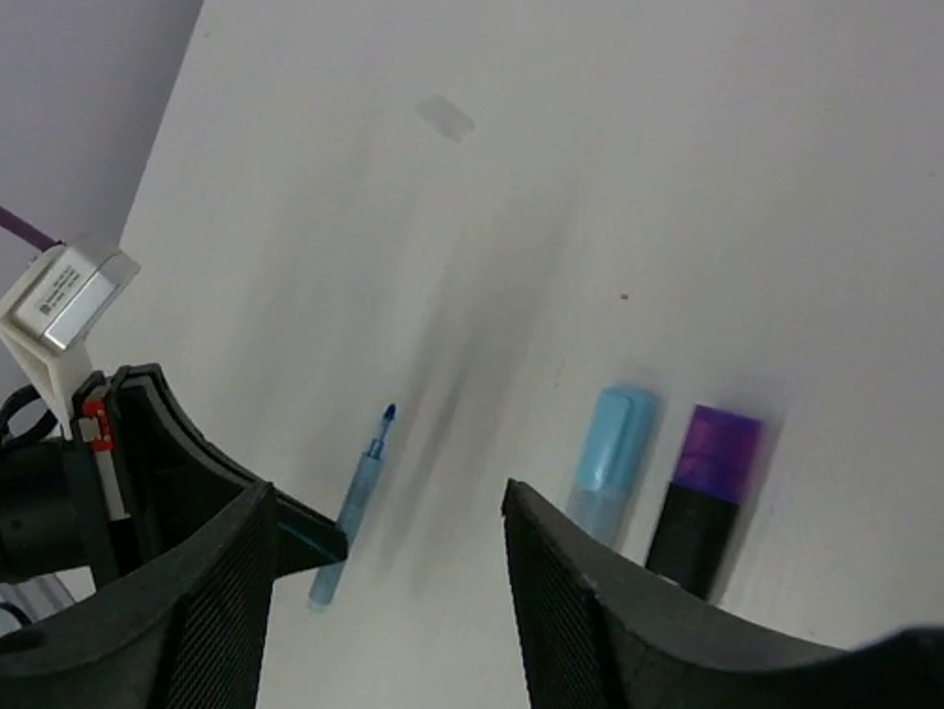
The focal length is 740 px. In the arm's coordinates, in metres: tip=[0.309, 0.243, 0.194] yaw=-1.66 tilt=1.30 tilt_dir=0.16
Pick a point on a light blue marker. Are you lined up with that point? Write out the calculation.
Light blue marker: pixel (375, 452)
Spot straight below the gripper: (699, 567)
Error right in the picture ≈ -0.168 m
Error up in the picture ≈ 0.076 m
Picture right, in the arm's axes = (cos(yaw), sin(yaw)) = (cos(-1.66), sin(-1.66)) = (-0.089, -0.996)
Picture up, in the arm's axes = (-sin(yaw), cos(yaw)) = (0.996, -0.089)
Move = error right × picture right + error up × picture up = -0.168 × (-0.089, -0.996) + 0.076 × (0.996, -0.089) = (0.091, 0.161) m
New position = tip + move = (0.309, 0.243) + (0.091, 0.161) = (0.400, 0.404) m
Length of the move = √(0.091² + 0.161²) = 0.185 m
Lined up (within 0.02 m)? 0.185 ≥ 0.02, so no
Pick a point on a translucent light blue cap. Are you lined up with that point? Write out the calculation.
Translucent light blue cap: pixel (625, 410)
Spot straight below the gripper: (699, 567)
Error right in the picture ≈ -0.021 m
Error up in the picture ≈ 0.064 m
Picture right, in the arm's axes = (cos(yaw), sin(yaw)) = (cos(-1.66), sin(-1.66)) = (-0.089, -0.996)
Picture up, in the arm's axes = (-sin(yaw), cos(yaw)) = (0.996, -0.089)
Move = error right × picture right + error up × picture up = -0.021 × (-0.089, -0.996) + 0.064 × (0.996, -0.089) = (0.066, 0.015) m
New position = tip + move = (0.309, 0.243) + (0.066, 0.015) = (0.375, 0.258) m
Length of the move = √(0.066² + 0.015²) = 0.068 m
Lined up (within 0.02 m)? 0.068 ≥ 0.02, so no
